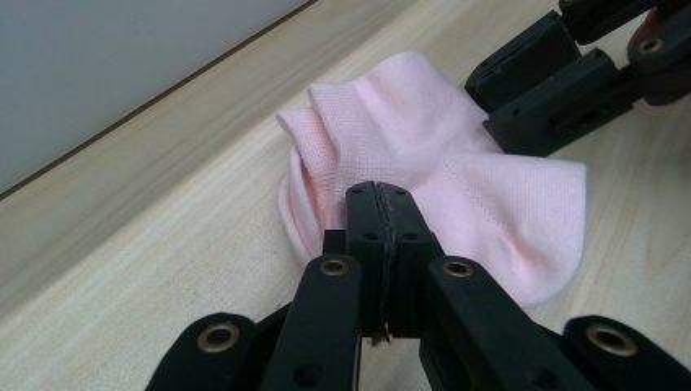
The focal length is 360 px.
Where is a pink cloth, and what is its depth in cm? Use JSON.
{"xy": [390, 129], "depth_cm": 11.5}
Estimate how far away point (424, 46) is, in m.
0.18
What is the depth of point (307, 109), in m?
0.11
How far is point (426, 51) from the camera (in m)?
0.18
